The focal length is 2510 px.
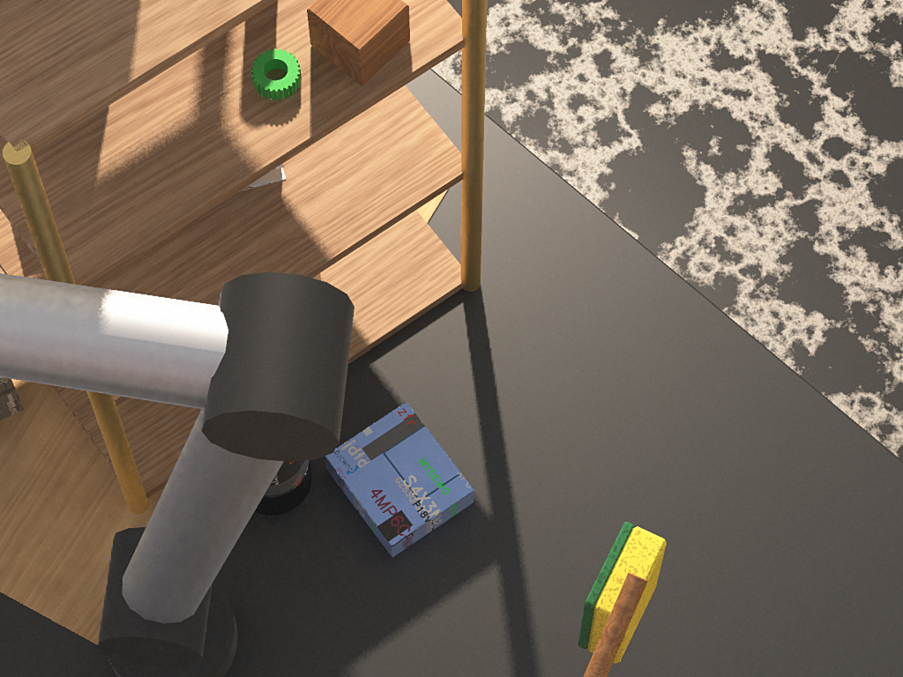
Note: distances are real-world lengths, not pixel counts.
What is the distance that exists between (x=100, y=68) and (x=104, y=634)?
492 mm

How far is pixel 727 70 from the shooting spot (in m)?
2.994

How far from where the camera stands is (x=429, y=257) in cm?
197.9

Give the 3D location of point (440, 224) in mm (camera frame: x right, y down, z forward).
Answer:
(-9, -91, 2005)

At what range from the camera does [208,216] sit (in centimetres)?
178.4

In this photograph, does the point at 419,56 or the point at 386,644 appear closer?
the point at 419,56

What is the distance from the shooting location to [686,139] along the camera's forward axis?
2957mm

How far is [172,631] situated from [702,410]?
18.30 inches

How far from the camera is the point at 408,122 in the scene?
1.814 metres

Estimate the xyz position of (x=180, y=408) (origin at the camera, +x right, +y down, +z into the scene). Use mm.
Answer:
(-208, 54, 1929)

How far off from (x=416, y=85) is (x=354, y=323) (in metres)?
0.224

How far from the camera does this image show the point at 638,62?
299.8 cm

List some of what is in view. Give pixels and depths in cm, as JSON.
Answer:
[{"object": "gear", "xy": [276, 85], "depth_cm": 159.6}, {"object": "cube", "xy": [359, 33], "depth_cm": 157.3}]

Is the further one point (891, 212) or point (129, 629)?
point (891, 212)

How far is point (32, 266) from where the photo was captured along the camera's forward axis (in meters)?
1.768

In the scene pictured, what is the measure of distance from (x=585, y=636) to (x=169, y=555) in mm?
284

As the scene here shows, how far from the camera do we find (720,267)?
2891 millimetres

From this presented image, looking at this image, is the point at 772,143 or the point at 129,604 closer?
the point at 129,604
